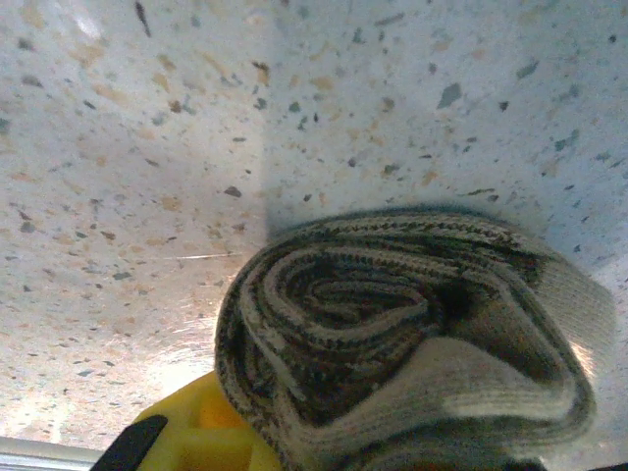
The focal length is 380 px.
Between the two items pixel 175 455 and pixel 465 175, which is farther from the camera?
pixel 465 175

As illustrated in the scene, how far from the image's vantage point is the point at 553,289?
8.8 centimetres

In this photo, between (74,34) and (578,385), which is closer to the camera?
(74,34)

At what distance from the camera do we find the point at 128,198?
6.8 cm

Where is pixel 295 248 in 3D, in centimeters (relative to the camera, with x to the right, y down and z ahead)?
(-0.4, 0.3, 8.0)

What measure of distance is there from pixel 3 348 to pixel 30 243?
0.048 metres

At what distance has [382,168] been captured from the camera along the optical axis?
2.74 inches

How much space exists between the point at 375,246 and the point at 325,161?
0.076 ft

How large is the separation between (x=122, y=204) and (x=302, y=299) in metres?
0.039

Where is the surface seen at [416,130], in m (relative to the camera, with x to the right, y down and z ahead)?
(0.017, -0.018, 0.064)

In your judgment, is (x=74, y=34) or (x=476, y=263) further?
(x=476, y=263)

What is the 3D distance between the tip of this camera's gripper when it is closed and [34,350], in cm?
7.8

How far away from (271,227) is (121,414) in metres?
0.117

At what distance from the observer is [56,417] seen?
13.8cm

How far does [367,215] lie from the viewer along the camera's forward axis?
7.8 centimetres

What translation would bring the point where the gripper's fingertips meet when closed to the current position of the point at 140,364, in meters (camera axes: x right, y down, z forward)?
(-0.054, 0.005, 0.023)

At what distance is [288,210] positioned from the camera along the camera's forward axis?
0.075 m

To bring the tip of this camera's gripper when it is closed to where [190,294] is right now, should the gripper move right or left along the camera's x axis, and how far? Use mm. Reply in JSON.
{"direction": "left", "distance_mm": 31}

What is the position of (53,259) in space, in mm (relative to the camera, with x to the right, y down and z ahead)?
(-53, 5, 77)

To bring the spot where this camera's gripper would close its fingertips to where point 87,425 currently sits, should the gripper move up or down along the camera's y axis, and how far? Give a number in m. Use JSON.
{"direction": "down", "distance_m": 0.040}

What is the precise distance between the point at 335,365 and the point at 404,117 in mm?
46

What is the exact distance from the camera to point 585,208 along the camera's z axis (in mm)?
85

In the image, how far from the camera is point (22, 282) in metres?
0.081

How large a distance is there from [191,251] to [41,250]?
0.029 metres

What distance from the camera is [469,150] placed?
6.9 cm
